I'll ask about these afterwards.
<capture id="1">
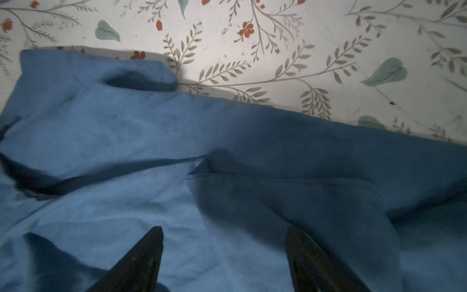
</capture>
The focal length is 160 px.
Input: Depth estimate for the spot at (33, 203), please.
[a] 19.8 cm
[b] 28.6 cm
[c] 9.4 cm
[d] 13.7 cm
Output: d
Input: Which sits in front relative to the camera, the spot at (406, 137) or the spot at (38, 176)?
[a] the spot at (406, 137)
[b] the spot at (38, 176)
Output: a
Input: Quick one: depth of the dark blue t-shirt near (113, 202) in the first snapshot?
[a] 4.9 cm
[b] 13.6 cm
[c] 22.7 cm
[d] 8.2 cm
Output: b
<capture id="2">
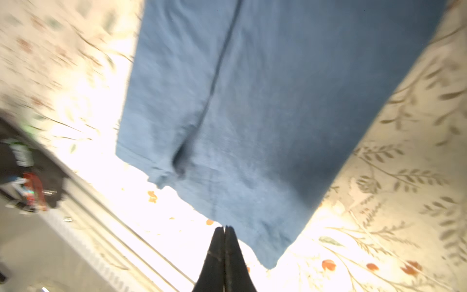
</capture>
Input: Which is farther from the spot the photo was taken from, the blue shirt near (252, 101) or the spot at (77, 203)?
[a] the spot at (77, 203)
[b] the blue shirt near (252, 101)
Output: a
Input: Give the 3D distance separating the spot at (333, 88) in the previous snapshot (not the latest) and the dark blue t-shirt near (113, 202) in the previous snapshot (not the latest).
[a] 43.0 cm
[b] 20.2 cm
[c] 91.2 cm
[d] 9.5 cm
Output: b
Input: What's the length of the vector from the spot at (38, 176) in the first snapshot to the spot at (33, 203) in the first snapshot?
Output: 2.4 cm
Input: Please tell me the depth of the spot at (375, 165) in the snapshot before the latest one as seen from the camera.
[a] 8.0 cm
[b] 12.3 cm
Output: b
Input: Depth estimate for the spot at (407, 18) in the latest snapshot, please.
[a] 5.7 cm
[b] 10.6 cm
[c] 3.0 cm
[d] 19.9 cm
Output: b
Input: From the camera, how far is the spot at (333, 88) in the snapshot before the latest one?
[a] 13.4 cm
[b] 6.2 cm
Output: a
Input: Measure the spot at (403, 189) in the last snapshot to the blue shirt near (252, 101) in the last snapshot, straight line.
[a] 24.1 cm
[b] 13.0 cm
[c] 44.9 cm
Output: b
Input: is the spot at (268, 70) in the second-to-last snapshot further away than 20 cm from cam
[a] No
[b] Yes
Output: a
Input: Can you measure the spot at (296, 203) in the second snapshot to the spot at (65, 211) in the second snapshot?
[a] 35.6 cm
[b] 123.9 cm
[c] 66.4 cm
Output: a
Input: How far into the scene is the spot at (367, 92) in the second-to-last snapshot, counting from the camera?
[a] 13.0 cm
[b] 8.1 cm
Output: a
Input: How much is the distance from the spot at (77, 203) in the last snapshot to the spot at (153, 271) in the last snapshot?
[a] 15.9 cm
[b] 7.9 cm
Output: a
